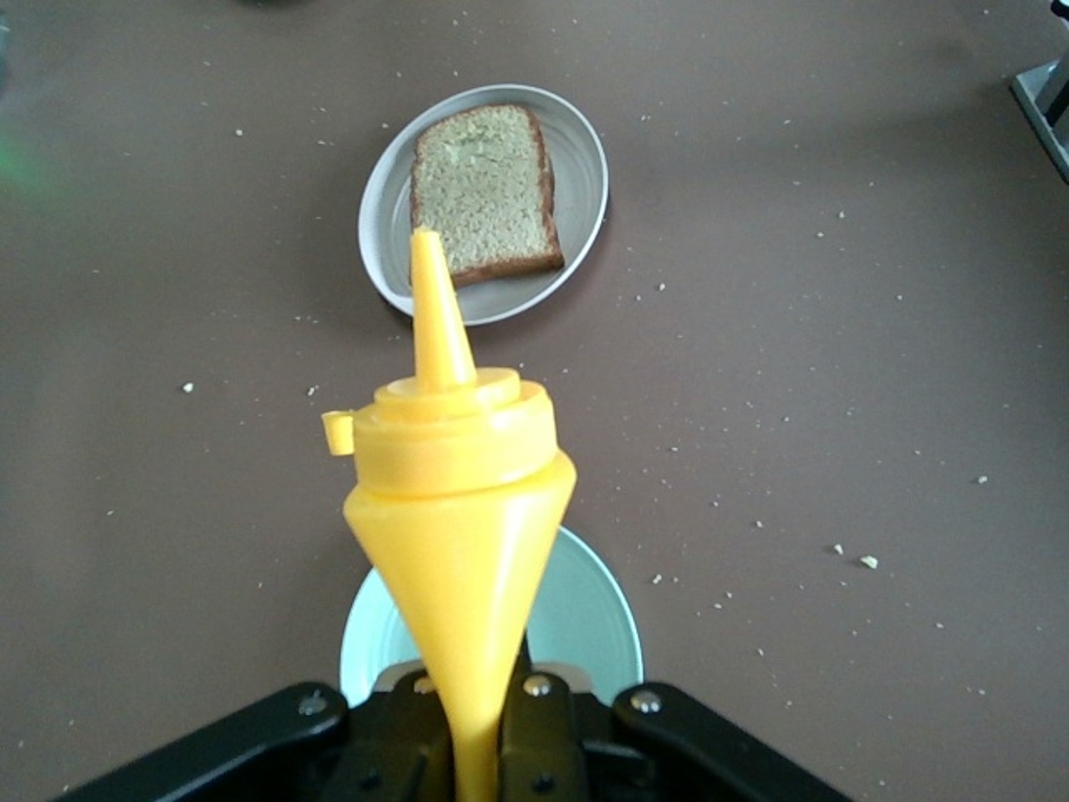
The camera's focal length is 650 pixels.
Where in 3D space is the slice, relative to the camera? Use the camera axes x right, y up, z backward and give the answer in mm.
(-40, 157, -479)
